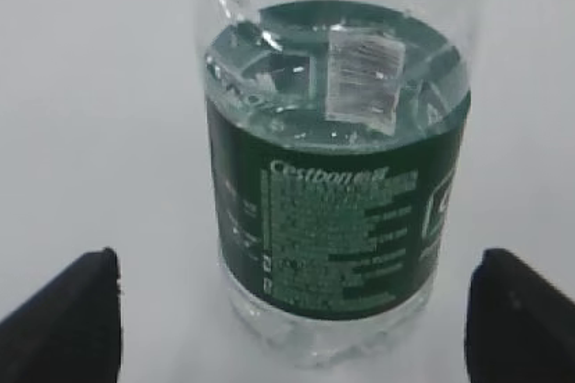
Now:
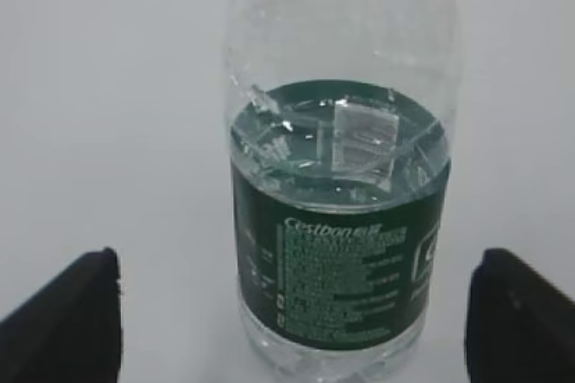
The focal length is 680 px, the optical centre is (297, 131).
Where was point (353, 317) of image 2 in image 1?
[352, 280]
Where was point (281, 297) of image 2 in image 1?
[267, 258]
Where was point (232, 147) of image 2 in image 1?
[207, 79]
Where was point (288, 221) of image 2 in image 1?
[274, 165]
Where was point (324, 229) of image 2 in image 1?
[318, 175]
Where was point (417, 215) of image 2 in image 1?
[430, 157]
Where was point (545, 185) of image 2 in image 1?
[561, 136]
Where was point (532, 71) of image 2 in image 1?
[543, 16]
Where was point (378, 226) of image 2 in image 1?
[384, 171]
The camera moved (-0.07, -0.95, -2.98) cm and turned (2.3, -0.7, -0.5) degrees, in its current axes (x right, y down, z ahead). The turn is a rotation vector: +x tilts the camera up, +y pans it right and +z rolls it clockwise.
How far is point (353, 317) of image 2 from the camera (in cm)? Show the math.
In image 1: (352, 280)
Lens distortion: small
With the camera's turn undone = (352, 280) rotated by (-2.3, 0.7, 0.5) degrees = (360, 310)
Shift in x = 360 - 353 = 7 px, too small to triangulate
Estimated depth ≈ 18.5 cm
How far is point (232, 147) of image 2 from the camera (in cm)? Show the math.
In image 1: (207, 79)
Lens distortion: small
With the camera's turn undone = (207, 79) rotated by (-2.3, 0.7, 0.5) degrees = (216, 106)
Shift in y = 106 - 147 = -41 px
Pixels from centre = 106 - 131 = -25 px
Depth = (focal length · move down - pixels from centre · move ahead) / shift = (680 · (-0.95) - (-25) · (-2.98)) / (-41) = (-646 - 74.5) / (-41) = -720.5 / (-41) = 17.6 cm
